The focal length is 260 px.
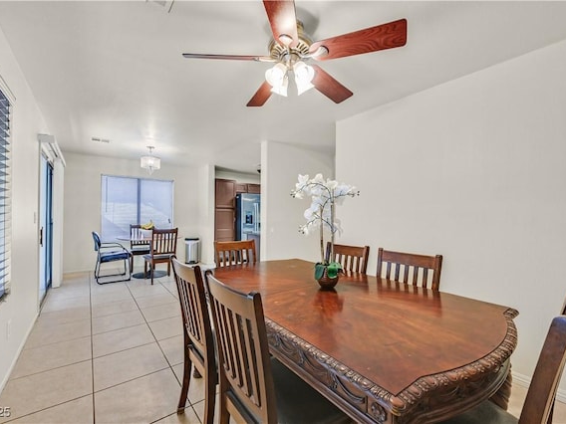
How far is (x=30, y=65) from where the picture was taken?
201 centimetres

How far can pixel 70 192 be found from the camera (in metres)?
5.00

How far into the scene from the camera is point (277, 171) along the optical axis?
14.0ft

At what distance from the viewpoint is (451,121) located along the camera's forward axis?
236cm

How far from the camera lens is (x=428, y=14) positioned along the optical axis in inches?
62.6

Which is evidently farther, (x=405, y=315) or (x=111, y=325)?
(x=111, y=325)

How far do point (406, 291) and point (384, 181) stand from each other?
1.57 meters

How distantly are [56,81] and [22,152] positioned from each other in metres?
0.70

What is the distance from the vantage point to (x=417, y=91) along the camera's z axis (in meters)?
2.54

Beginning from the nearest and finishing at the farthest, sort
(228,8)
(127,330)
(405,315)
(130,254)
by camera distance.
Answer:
(405,315) < (228,8) < (127,330) < (130,254)

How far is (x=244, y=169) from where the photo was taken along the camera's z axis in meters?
6.68

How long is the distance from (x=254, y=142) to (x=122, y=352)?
10.6 ft

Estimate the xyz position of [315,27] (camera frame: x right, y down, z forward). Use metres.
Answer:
(0.20, -1.17, 1.67)

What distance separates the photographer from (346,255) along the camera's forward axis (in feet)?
7.37

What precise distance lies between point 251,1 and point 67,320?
350 cm

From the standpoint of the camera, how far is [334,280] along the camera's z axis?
1542 mm

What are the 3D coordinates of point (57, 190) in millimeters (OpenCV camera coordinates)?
(-3603, -340, 4030)

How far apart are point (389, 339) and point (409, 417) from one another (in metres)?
0.27

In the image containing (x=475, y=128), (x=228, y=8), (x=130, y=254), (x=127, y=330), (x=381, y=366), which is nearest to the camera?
(x=381, y=366)

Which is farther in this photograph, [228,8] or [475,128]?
[475,128]

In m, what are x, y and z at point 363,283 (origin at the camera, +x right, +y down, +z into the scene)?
(0.51, 0.46, 1.70)

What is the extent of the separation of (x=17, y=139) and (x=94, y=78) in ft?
2.58

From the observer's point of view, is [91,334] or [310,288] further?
[91,334]
